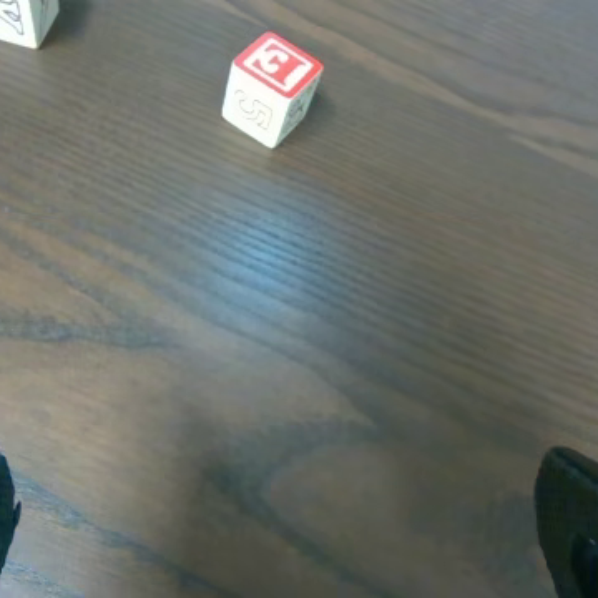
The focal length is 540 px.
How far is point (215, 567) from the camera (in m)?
0.165
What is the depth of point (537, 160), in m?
0.278
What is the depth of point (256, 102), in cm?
22.5
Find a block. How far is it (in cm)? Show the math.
Pixel: (276, 73)
Edge pixels: (242, 130), (295, 46)
Apparent size = √((295 - 242)² + (130 - 46)²) = 99 px
Physical size ≈ 4.1 cm
Distance = focal length · physical size / apparent size = 540 · 4.1 / 99 = 22.4 cm
